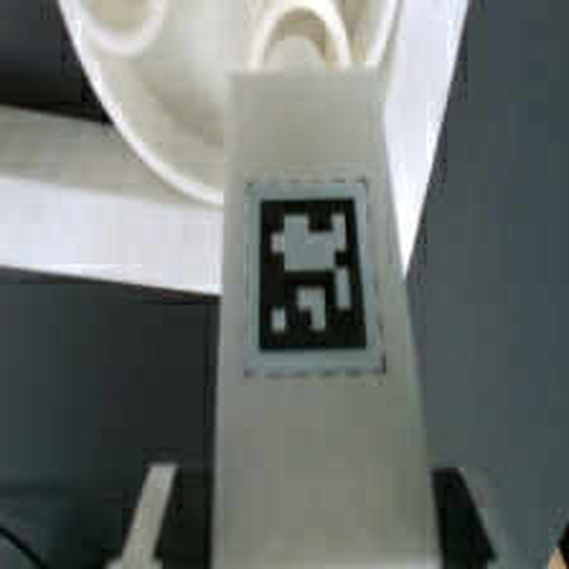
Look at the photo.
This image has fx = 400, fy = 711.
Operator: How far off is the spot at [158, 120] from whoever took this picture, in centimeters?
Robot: 14.2
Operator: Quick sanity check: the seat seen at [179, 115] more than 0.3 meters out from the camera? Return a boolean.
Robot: False
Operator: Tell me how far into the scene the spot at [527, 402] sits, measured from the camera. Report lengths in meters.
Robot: 0.229
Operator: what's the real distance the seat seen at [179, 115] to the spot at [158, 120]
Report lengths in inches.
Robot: 0.4
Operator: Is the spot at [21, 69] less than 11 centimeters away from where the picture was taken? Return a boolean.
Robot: False
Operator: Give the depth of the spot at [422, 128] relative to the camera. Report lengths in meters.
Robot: 0.137
